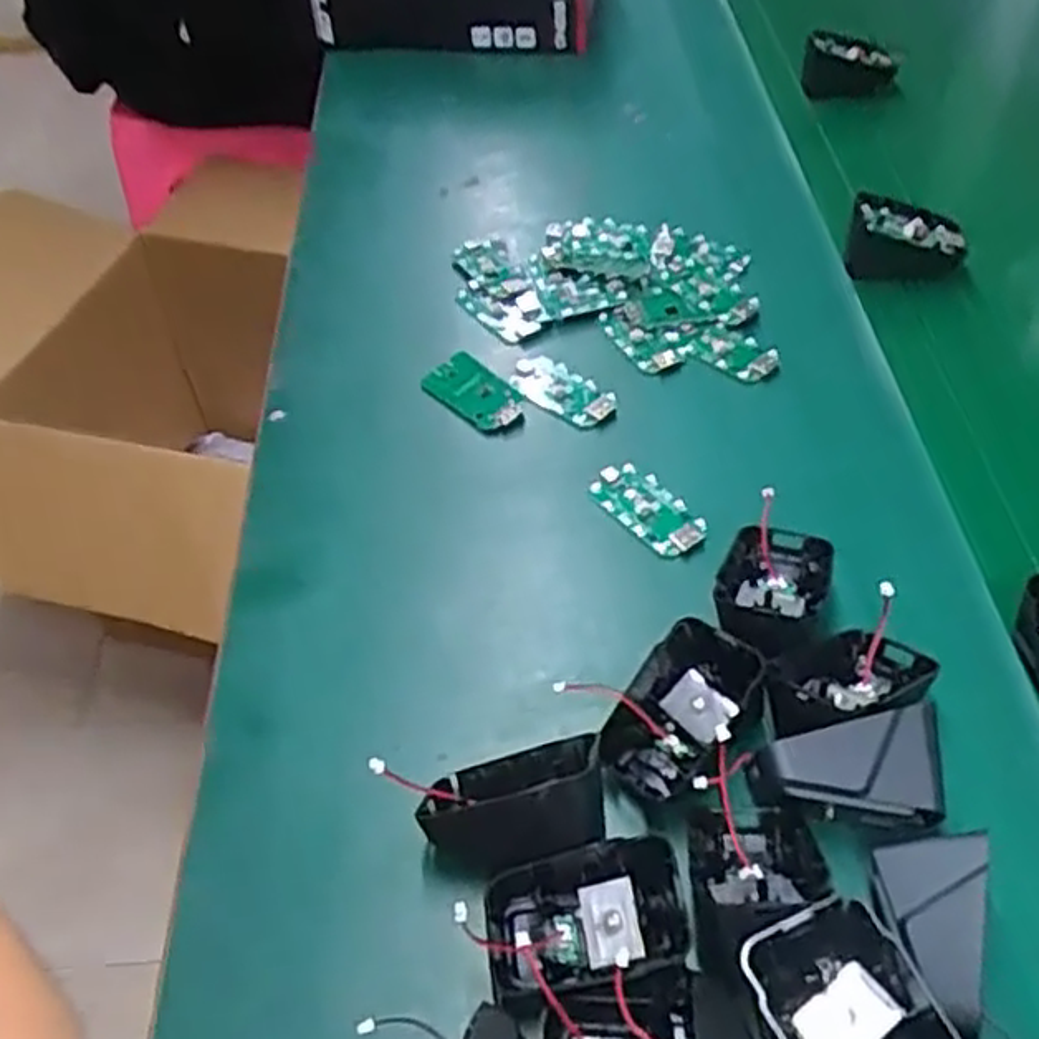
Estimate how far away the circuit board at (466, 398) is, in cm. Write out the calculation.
Endpoints: (437, 366), (517, 424)
Physical span ≈ 5.5 cm
Span in the image = √((517 − 437)² + (424 − 366)²) = 99 px
Focal length ≈ 1020 px
Depth = focal length × physical span ÷ span in the image = 1020 × 5.5 ÷ 99 = 56.7 cm
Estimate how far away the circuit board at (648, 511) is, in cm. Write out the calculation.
Endpoints: (601, 469), (696, 550)
Physical span ≈ 6.1 cm
Span in the image = √((696 − 601)² + (550 − 469)²) = 125 px
Depth = focal length × physical span ÷ span in the image = 1020 × 6.1 ÷ 125 = 49.8 cm
